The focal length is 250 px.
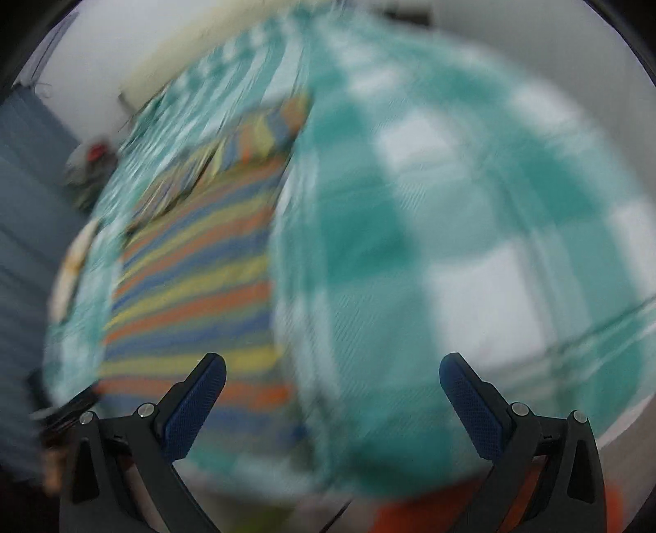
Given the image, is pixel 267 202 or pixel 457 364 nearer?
pixel 457 364

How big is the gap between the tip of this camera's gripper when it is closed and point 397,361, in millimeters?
46

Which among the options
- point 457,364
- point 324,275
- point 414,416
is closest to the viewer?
point 457,364

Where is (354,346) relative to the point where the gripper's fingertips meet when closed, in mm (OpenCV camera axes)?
(13, 6, 30)

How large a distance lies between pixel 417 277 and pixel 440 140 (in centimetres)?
14.1

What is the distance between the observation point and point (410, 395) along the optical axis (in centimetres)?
13.7

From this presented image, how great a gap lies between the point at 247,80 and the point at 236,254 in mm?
779

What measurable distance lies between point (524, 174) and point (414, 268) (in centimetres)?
12.9

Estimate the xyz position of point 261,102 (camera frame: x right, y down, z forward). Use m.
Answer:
(-0.143, -0.359, 0.399)

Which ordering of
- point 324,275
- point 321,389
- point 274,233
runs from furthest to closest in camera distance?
point 274,233 → point 324,275 → point 321,389

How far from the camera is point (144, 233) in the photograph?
352mm

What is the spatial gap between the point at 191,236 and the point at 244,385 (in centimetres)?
19.3

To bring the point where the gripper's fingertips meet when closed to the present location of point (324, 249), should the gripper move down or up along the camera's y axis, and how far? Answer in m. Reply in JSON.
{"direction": "up", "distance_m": 0.061}

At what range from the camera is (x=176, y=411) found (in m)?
0.061

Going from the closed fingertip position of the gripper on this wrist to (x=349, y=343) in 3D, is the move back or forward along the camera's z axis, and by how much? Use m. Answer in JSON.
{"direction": "forward", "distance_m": 0.031}

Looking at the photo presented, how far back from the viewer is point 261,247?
0.220 meters

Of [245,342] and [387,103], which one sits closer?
[245,342]

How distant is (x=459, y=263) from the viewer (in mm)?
157

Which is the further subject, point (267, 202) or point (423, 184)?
point (267, 202)

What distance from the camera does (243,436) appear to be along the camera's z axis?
0.529 ft

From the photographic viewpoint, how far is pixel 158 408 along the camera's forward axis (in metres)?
0.060

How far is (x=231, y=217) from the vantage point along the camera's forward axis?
0.827 feet

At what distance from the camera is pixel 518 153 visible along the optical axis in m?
0.155

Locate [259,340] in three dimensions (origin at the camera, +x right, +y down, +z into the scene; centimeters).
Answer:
(-5.6, 4.6, 18.4)

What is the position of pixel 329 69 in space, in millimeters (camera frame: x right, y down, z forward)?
(-7, -409, 360)

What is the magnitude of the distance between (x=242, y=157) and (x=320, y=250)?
0.694 ft

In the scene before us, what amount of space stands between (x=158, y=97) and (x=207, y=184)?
1.423m
